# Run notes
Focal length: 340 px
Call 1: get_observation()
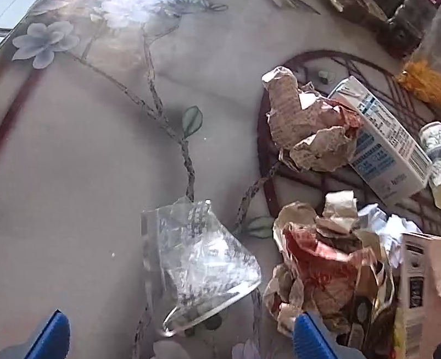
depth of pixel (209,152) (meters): 0.247
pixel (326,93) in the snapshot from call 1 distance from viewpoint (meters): 0.342
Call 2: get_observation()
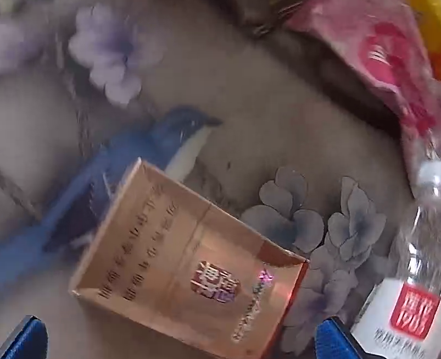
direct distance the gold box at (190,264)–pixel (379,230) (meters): 0.133
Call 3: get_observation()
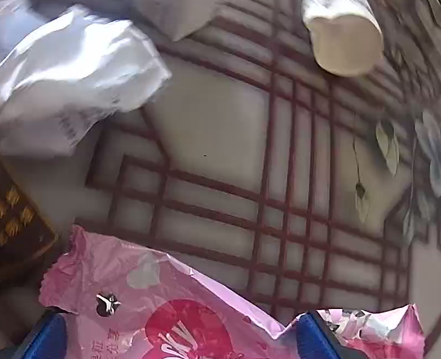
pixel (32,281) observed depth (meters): 0.108
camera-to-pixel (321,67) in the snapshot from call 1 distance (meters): 0.366
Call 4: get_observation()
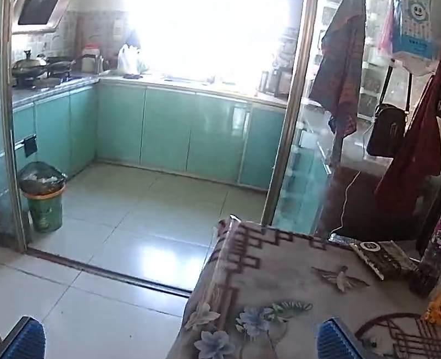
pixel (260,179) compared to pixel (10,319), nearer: pixel (10,319)
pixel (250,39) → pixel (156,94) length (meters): 0.966
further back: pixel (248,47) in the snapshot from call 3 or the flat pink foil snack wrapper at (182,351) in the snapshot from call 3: pixel (248,47) in the snapshot from call 3
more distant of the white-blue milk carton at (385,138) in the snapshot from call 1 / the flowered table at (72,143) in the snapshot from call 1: white-blue milk carton
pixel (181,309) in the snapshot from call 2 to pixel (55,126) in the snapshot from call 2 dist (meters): 0.089
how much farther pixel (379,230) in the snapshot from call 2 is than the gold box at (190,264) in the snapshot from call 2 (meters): 0.073
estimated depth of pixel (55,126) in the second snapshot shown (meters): 0.125
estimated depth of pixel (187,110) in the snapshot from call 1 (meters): 0.259
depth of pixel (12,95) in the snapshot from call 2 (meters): 0.119
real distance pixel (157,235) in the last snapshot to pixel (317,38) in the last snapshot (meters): 1.429
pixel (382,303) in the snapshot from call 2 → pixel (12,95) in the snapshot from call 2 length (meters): 0.198
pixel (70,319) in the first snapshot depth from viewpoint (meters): 0.160
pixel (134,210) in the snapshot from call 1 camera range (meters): 0.205
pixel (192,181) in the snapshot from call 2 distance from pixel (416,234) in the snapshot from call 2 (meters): 0.135
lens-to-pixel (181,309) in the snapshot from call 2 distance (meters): 0.118
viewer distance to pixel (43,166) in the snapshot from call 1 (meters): 0.197
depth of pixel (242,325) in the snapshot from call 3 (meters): 0.111
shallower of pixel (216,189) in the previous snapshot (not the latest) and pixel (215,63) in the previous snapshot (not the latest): pixel (216,189) in the previous snapshot (not the latest)
